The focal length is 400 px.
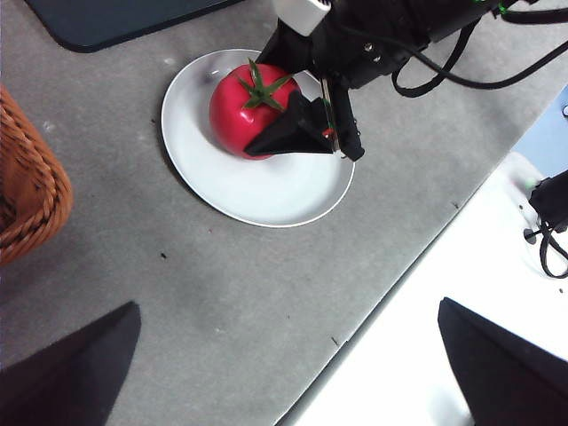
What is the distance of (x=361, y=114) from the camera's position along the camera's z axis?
0.46 metres

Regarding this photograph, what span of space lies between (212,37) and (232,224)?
0.20 m

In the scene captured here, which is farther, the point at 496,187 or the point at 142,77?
the point at 496,187

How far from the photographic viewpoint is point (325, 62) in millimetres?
316

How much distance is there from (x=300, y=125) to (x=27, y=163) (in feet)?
0.60

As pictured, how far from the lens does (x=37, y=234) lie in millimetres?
235

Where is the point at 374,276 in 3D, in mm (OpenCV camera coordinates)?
(79, 60, 383)

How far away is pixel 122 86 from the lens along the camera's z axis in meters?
0.36

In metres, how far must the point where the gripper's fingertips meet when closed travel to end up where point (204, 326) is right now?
0.21

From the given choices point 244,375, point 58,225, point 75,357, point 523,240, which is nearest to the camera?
point 75,357

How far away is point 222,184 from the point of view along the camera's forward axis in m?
0.35

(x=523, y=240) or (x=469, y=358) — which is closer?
(x=469, y=358)

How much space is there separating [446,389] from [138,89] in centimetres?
38.8

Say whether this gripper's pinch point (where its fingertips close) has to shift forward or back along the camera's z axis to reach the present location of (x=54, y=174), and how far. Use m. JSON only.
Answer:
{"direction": "forward", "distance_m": 0.123}

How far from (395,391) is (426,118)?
1.033 ft

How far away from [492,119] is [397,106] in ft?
0.51

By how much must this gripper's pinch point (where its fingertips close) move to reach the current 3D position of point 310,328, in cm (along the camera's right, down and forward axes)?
(1.5, 6.8, 21.7)

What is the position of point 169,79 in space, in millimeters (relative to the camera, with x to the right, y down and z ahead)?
(-113, -125, 377)

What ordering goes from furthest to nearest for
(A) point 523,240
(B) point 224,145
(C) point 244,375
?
(A) point 523,240 > (B) point 224,145 > (C) point 244,375

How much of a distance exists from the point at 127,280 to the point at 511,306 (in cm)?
38.5

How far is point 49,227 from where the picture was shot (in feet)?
0.78

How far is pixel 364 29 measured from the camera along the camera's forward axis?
280mm

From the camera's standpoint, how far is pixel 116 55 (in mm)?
365

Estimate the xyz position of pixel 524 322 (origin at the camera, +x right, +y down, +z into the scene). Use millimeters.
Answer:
(250, 117, 433)

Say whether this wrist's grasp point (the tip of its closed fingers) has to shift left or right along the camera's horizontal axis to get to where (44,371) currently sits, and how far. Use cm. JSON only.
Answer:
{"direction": "left", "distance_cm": 5.1}

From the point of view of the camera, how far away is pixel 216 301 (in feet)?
1.05

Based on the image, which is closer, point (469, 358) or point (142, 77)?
point (469, 358)
